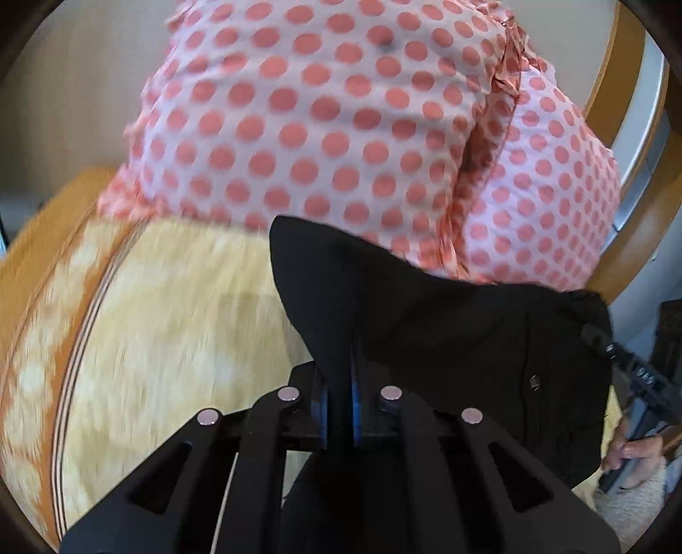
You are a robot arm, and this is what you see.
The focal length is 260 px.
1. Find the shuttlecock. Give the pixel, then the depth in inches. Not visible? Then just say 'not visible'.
not visible
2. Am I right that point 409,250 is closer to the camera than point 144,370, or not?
no
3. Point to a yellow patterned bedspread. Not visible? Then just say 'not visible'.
179,324
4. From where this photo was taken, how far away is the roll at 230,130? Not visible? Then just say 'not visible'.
not visible
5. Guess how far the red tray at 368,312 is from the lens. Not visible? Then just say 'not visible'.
not visible
